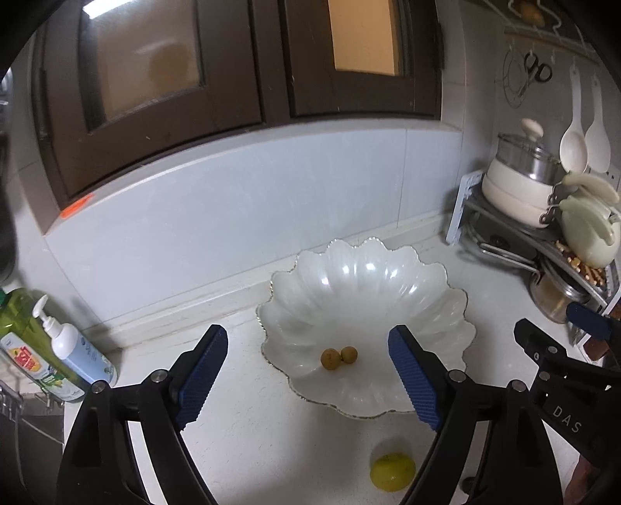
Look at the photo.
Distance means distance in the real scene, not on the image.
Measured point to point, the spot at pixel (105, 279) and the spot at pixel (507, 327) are 66.1 cm apart.
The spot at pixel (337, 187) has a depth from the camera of 34.9 cm.
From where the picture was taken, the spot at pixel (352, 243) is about 42.7 cm away.
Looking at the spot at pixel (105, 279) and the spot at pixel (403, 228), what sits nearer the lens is the spot at pixel (105, 279).
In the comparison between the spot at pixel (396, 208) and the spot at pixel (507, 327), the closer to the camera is the spot at pixel (507, 327).
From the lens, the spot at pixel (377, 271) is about 38.7 cm away.
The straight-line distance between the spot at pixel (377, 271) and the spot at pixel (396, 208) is 13.7 cm.
